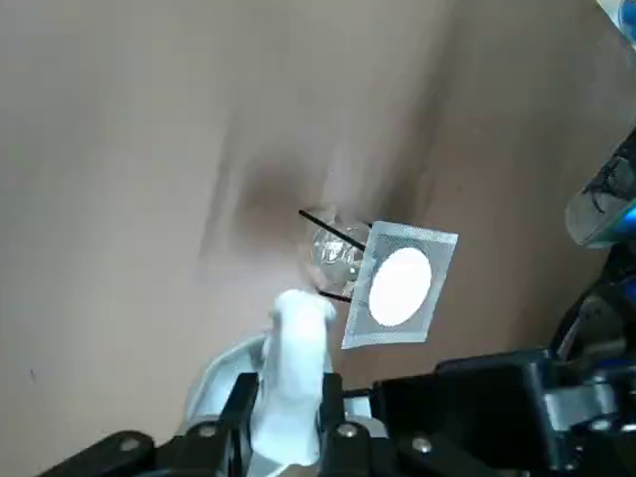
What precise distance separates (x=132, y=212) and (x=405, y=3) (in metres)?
0.382

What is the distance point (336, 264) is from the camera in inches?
19.32

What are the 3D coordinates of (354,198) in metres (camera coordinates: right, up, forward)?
(0.045, 0.049, 0.536)

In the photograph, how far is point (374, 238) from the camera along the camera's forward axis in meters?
0.400

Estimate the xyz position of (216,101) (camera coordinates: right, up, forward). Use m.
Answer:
(-0.095, 0.129, 0.413)

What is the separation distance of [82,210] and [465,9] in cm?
51.2

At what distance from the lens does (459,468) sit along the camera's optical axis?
0.302 ft

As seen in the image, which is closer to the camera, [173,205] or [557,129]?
[173,205]

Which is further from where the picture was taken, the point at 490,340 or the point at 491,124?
the point at 490,340

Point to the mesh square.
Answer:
[426,250]

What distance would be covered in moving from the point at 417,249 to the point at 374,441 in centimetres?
34.7

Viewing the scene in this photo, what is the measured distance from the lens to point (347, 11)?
0.470 metres

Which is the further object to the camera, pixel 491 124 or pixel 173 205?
pixel 491 124

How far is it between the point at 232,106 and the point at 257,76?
1.56 inches

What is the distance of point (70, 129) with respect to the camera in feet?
1.150

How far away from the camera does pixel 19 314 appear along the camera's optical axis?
1.178ft

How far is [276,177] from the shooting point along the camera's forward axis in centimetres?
46.9

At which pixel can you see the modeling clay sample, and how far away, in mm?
(294,374), 133 mm

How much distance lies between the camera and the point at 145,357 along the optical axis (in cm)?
43.1
